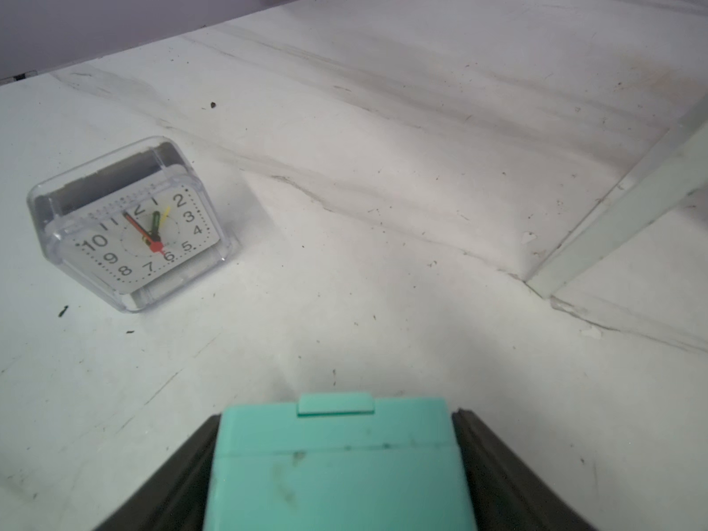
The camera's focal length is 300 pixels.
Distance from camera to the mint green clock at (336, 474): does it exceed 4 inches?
No.

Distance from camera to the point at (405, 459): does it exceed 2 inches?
Yes.

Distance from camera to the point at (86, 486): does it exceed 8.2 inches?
No.

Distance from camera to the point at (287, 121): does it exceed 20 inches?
No.

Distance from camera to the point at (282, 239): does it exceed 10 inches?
No.

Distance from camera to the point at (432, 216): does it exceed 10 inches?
No.

